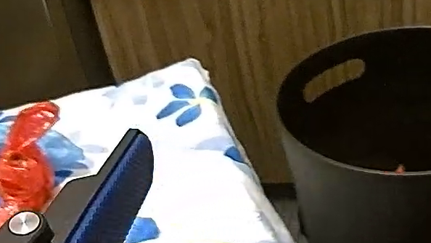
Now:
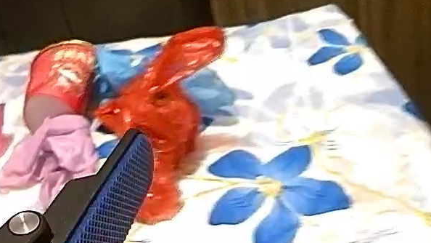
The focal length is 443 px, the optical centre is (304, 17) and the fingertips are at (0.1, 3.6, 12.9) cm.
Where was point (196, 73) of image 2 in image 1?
[44, 138]
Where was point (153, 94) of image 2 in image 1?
[9, 157]
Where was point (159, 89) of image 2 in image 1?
[14, 153]
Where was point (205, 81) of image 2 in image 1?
[57, 143]
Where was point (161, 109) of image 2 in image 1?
[17, 168]
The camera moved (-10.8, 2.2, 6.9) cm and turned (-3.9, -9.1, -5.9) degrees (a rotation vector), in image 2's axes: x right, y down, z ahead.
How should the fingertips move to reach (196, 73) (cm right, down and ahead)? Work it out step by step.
Match in image 1: (44, 138)
Lens distortion: too large to triangulate
Estimated depth ≈ 31.5 cm
Right of the camera ≈ -7.9 cm
Down from the camera ≈ 4.1 cm
From the fingertips = (right, down, depth) - fingertips = (-7.9, 4.1, 31.5) - (0.1, 3.6, 12.9) = (-8.0, 0.5, 18.6) cm
Is that point where the fingertips would close? no
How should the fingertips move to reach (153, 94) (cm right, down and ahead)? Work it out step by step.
Match in image 1: (9, 157)
Lens distortion: too large to triangulate
Estimated depth ≈ 27.1 cm
Right of the camera ≈ -9.7 cm
Down from the camera ≈ 5.0 cm
From the fingertips = (right, down, depth) - fingertips = (-9.7, 5.0, 27.1) - (0.1, 3.6, 12.9) = (-9.8, 1.4, 14.2) cm
Is that point where the fingertips would close? no
